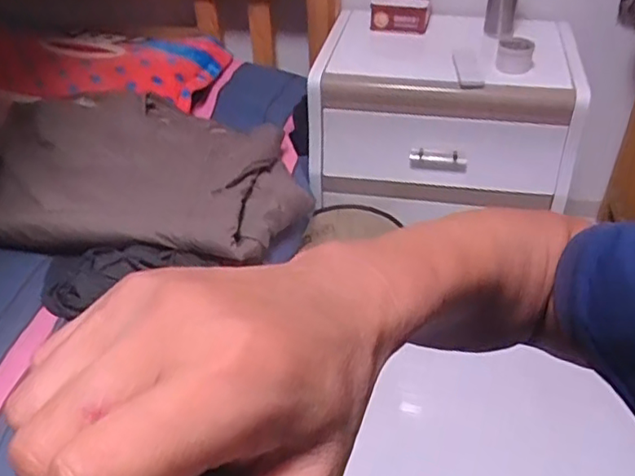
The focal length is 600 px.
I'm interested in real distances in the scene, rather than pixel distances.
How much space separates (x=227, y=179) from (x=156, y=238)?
6.05 inches

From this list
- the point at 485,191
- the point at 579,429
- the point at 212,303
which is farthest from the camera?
the point at 485,191

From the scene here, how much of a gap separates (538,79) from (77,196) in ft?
2.675

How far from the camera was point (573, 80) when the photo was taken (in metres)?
1.196

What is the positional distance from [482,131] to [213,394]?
100.7 cm

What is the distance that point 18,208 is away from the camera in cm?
98.2

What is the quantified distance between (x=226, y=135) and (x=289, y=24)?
347mm

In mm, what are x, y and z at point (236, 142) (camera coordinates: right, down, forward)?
(-144, -172, 1085)

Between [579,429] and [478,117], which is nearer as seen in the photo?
[579,429]

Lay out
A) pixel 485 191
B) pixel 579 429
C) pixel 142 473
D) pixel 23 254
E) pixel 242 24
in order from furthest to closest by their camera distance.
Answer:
pixel 242 24, pixel 485 191, pixel 23 254, pixel 579 429, pixel 142 473

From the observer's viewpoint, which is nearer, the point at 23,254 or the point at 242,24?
the point at 23,254

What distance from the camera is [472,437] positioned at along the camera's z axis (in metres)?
0.519

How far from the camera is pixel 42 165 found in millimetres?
1037

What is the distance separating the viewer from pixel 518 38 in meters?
1.106

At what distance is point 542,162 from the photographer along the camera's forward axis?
114.5 cm

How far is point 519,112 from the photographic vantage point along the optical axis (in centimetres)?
104.3

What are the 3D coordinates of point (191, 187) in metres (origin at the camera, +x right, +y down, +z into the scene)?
(-0.198, -0.081, 0.962)

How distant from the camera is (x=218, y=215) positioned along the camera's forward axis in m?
0.948

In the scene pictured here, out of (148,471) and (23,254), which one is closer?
(148,471)

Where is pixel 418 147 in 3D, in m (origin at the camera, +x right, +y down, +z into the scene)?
(0.189, -0.168, 1.116)

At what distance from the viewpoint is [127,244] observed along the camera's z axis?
0.938m

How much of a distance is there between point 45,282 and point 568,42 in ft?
3.489

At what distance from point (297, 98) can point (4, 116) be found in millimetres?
567
